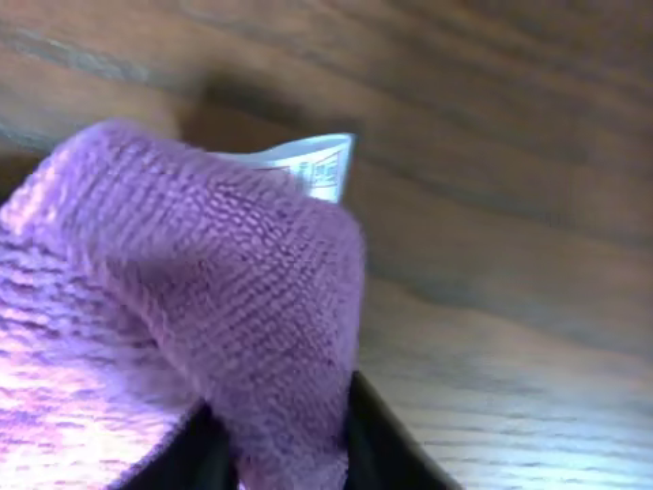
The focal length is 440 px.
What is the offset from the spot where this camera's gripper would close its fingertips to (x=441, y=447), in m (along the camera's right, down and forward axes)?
(0.040, 0.022, 0.031)

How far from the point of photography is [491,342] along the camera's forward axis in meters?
0.123

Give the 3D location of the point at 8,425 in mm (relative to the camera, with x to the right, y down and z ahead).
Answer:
(-67, 38, 86)

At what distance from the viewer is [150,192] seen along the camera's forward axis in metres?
0.077

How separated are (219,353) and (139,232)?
2.7 cm

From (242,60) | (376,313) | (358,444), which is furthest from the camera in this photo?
(376,313)

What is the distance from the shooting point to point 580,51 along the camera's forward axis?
0.369 feet

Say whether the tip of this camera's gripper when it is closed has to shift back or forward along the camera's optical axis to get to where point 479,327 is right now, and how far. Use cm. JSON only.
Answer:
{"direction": "forward", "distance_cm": 2.6}

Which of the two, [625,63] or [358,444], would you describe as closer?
[358,444]

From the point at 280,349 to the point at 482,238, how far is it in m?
0.063

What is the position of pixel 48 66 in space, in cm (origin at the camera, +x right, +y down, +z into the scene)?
(-5.5, -3.5, 8.2)

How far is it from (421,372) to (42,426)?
90 mm

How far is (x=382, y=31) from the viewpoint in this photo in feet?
0.324

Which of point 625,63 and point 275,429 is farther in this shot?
point 625,63

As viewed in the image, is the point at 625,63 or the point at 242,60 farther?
the point at 625,63

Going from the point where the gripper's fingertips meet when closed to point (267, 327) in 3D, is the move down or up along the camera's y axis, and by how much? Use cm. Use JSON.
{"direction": "up", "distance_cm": 2.0}

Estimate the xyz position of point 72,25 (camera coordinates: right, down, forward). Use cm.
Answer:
(-5.0, -4.3, 8.2)

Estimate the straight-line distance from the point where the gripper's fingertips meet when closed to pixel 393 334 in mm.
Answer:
34

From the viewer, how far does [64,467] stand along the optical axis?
0.306 ft

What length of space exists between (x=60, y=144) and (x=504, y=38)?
102 millimetres

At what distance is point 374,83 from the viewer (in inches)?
3.96

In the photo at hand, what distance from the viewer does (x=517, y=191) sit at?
116 millimetres

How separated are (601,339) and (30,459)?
15.0 centimetres

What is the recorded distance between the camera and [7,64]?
0.080 m

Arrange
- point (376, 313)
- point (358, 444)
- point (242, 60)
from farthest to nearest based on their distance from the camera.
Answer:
point (376, 313) > point (242, 60) > point (358, 444)

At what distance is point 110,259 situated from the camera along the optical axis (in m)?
0.079
